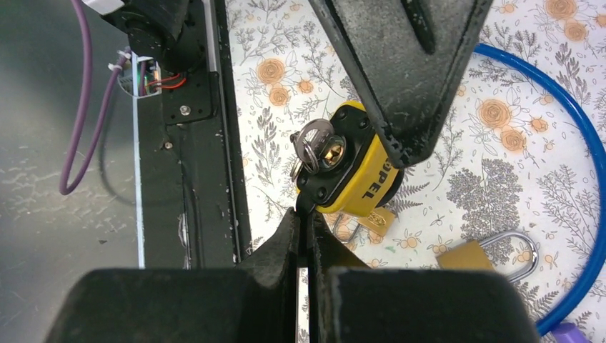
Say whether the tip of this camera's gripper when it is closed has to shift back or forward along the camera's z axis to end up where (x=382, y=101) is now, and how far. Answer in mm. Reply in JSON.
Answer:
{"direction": "back", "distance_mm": 54}

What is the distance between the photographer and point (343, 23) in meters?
0.09

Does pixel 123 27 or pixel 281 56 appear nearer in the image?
pixel 123 27

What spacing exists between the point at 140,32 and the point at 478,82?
41.5 cm

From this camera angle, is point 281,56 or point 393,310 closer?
point 393,310

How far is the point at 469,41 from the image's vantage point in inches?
3.33

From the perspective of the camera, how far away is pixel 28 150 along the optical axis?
1.477ft

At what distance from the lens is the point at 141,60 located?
46.2cm

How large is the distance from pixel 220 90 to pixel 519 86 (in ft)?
1.32

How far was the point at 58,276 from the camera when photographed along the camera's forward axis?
1.339 feet

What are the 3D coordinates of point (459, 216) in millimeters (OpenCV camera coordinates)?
(188, 50, 376)

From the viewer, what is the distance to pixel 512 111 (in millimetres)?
395

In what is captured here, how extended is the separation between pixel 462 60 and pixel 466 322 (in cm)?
7.8

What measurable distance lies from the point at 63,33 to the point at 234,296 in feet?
2.09

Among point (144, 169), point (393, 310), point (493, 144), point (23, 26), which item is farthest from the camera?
point (23, 26)

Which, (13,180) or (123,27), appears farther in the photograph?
(13,180)

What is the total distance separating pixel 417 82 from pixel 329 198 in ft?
0.19

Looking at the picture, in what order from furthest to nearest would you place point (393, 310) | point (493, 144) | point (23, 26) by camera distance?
point (23, 26) → point (493, 144) → point (393, 310)

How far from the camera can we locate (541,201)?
1.216 feet

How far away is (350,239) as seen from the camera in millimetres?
382

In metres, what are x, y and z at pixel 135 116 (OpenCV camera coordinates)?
(-0.245, -0.084, 0.441)

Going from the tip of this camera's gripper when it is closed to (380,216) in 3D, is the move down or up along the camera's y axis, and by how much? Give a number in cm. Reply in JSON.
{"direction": "down", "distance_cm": 3.2}

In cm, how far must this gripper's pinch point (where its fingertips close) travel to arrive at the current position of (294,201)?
25.0

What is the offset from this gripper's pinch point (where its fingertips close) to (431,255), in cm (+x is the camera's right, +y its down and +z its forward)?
(15.2, 7.9, 22.1)

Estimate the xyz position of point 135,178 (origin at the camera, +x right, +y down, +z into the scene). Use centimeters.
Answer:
(-23.5, 0.4, 42.4)

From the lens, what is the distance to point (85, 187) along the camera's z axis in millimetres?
429
